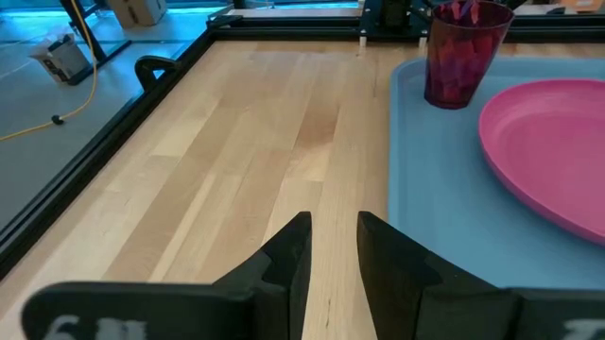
**what's the in-plane offset to the cup @ (x=458, y=14) from the tool tip's line
No need to be exact.**
Right: 184 mm, up: 114 mm

**After going 160 mm forward, am I still short of the plate @ (x=543, y=117)? Return a boolean.**
True

**What distance along the pointing axis separates the jaws from the cup @ (x=458, y=14)? No need to be exact.**
About 335 mm

